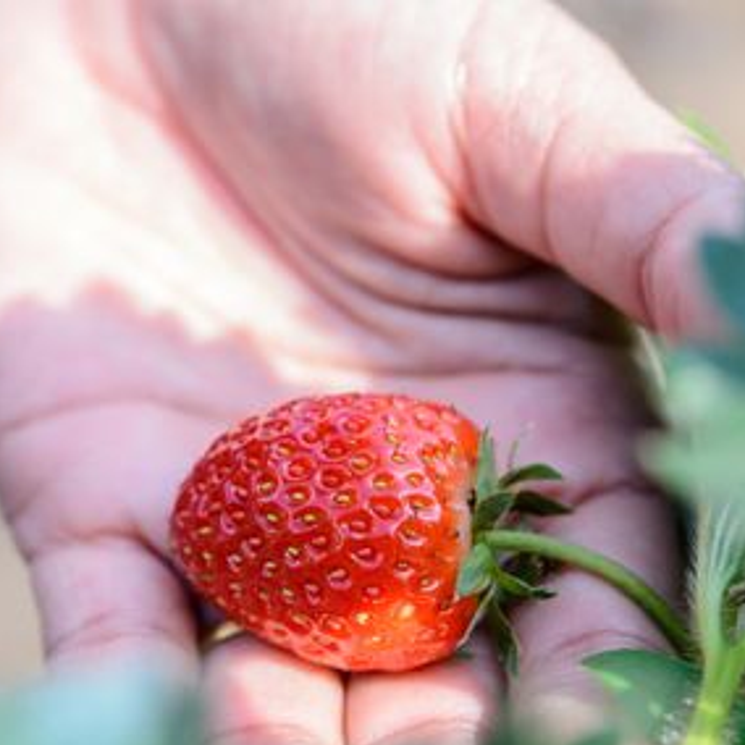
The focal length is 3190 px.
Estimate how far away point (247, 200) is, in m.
0.49
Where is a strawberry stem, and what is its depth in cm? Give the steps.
Pixel: (602, 573)
Opposite edges: (481, 533), (688, 633)
Span in the image = √((688 - 481)² + (633 - 533)²) = 230 px
Physical span ≈ 2.7 cm
Depth = focal length × physical span / span in the image = 3190 × 2.7 / 230 = 37.4 cm
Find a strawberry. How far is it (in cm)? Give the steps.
Pixel: (371, 531)
Opposite edges: (177, 504), (664, 604)
Span in the image = √((664 - 177)² + (604 - 504)²) = 497 px
Physical span ≈ 5.9 cm
Depth = focal length × physical span / span in the image = 3190 × 5.9 / 497 = 37.9 cm
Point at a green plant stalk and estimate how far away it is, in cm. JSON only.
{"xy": [735, 670], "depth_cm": 32.6}
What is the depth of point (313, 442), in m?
0.38
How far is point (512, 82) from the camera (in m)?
0.42
